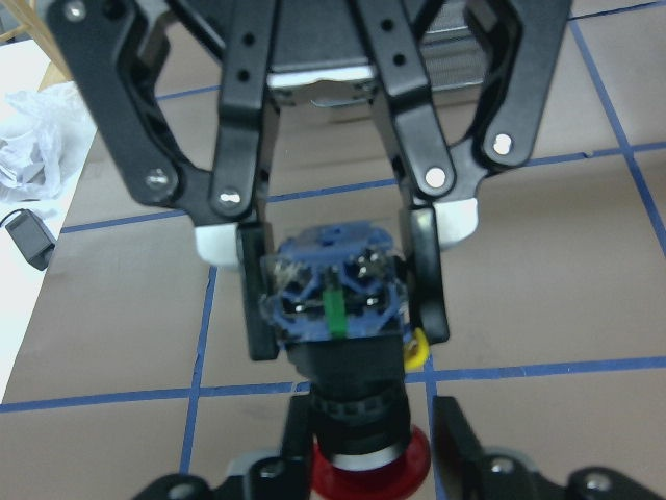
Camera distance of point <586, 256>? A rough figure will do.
48 cm

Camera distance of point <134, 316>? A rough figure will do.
56 cm

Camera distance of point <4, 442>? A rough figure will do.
51 cm

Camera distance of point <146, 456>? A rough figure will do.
47 cm

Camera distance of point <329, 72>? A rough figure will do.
12 cm

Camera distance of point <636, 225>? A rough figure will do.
49 cm

